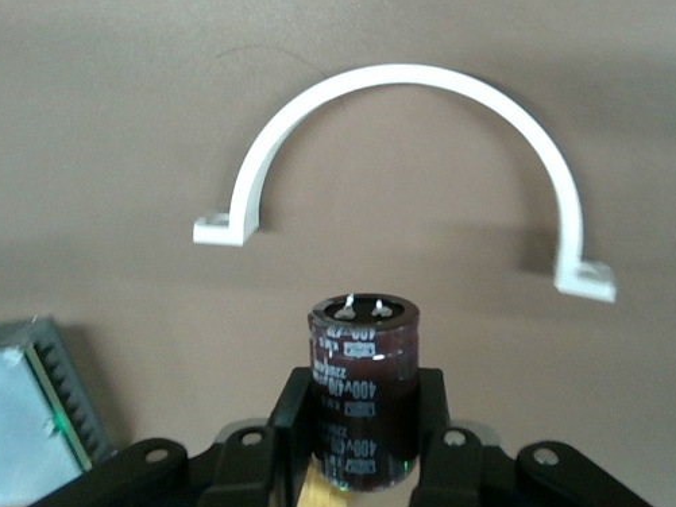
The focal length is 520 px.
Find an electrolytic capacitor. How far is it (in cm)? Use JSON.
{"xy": [362, 333], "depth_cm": 12.9}
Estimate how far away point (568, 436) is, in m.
0.292
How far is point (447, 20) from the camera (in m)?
0.228
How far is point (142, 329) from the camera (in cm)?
29.8
